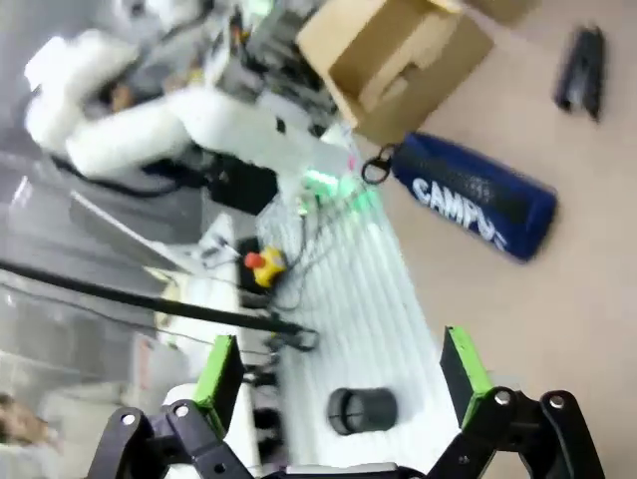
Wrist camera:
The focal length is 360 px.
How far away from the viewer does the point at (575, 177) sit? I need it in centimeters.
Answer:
31.7cm
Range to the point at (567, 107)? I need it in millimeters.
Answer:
334mm
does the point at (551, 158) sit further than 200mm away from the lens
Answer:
Yes
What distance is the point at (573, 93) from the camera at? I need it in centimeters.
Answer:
30.9cm
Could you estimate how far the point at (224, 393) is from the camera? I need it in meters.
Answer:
0.115m
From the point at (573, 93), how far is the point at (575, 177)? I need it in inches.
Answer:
3.8in
